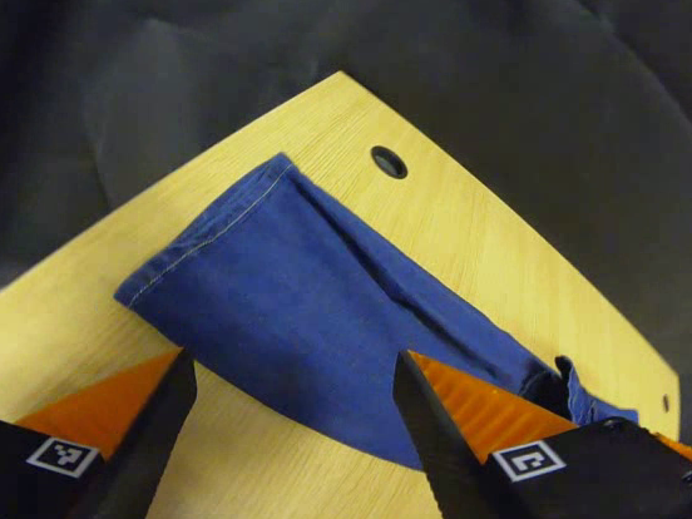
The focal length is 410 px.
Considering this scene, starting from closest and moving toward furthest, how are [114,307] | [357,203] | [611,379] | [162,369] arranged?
[162,369]
[114,307]
[357,203]
[611,379]

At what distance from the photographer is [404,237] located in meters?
0.43

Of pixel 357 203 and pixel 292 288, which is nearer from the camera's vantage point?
pixel 292 288

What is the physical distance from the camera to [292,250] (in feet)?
1.09

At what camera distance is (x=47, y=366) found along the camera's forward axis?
18.4cm

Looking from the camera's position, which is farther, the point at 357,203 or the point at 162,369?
the point at 357,203

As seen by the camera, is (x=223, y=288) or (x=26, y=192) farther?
(x=26, y=192)

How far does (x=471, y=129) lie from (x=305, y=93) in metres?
0.25

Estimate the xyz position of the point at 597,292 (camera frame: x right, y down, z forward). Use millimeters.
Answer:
(490, 95, 675)

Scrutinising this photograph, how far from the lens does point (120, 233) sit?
25.5 centimetres

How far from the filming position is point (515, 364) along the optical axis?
0.40m

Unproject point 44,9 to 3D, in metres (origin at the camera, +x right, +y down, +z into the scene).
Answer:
(-0.370, -0.335, 0.294)

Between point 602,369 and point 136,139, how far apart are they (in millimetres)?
914

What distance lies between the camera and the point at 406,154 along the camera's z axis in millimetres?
525

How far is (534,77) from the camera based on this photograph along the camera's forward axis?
16.94 inches

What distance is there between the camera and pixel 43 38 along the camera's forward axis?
0.34 m

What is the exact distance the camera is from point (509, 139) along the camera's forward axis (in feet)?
1.71

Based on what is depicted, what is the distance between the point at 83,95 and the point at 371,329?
57.8 cm

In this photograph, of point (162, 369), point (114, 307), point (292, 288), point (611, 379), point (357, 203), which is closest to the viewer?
point (162, 369)

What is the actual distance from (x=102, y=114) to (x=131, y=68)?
0.11m

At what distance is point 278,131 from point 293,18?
0.758 ft

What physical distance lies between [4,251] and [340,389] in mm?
770

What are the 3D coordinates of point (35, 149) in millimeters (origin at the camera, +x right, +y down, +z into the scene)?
(-511, -185, 493)
